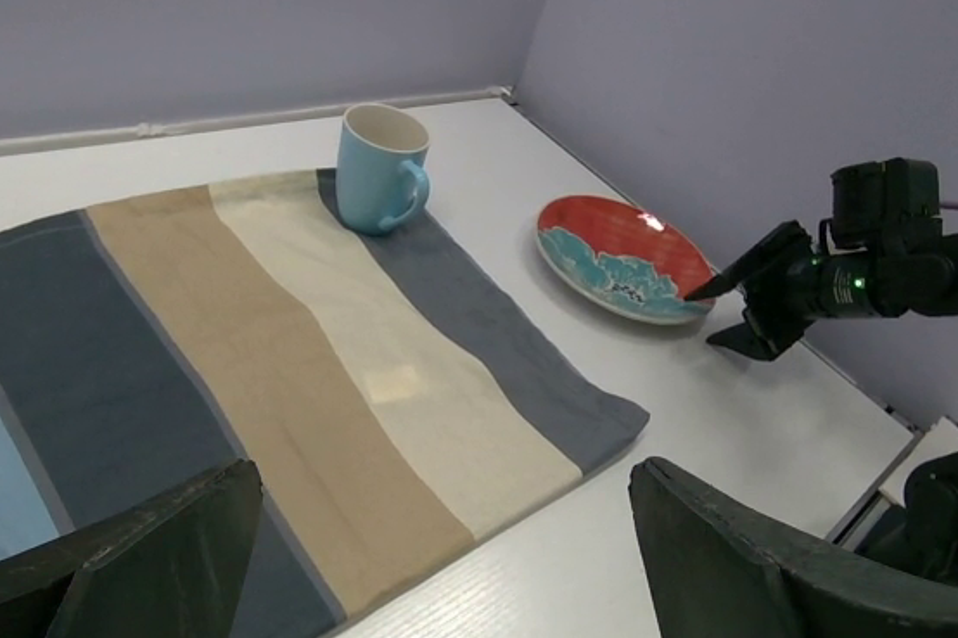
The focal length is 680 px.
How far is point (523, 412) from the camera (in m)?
0.566
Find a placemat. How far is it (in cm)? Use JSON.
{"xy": [118, 348], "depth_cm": 48.3}
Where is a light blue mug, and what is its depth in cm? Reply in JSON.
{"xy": [384, 144], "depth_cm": 65.2}
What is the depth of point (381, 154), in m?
0.595
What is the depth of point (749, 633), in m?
0.089
